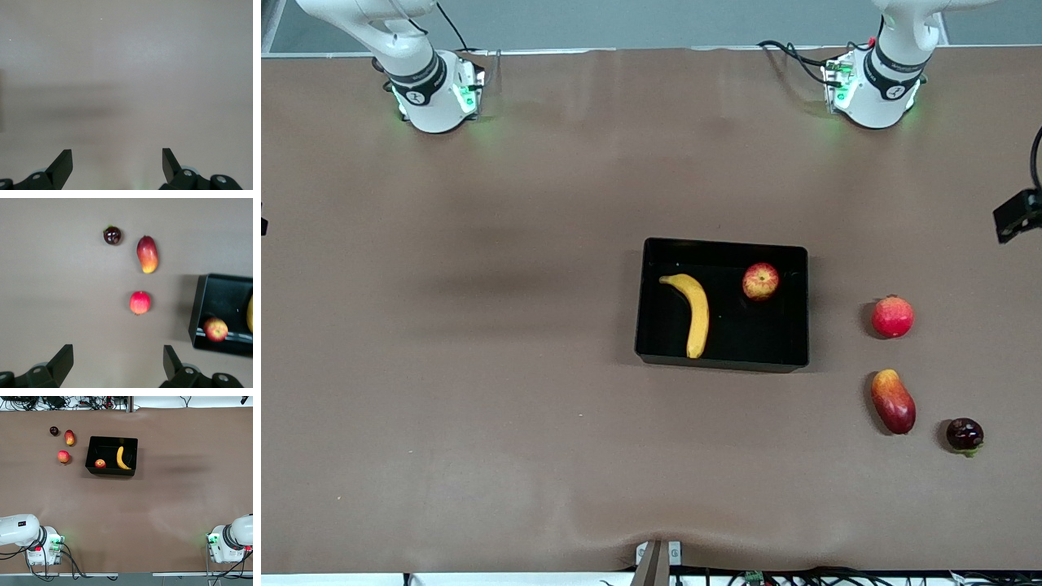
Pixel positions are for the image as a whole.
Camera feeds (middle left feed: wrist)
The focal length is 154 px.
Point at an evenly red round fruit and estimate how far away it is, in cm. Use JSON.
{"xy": [140, 302], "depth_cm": 51.1}
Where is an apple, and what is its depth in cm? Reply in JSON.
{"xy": [216, 329], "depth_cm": 49.5}
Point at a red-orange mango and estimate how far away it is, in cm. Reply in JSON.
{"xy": [147, 254], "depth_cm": 49.6}
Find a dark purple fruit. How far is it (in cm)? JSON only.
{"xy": [112, 235], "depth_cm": 51.0}
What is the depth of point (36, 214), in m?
0.58
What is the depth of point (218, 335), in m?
0.50
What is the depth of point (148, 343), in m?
0.61
